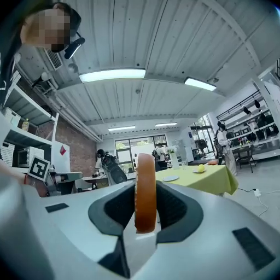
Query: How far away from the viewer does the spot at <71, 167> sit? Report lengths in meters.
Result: The spot at <71, 167> sits about 2.25 meters away.
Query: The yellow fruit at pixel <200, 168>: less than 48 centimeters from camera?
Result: no
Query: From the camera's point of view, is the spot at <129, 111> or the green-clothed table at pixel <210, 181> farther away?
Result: the spot at <129, 111>
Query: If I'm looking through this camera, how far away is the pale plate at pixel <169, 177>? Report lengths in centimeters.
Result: 74 centimeters from the camera.
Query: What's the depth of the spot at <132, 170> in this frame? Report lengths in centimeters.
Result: The camera is 485 centimeters from the spot at <132, 170>.
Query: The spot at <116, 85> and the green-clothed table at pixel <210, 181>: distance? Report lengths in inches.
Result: Around 100 inches, point to point.
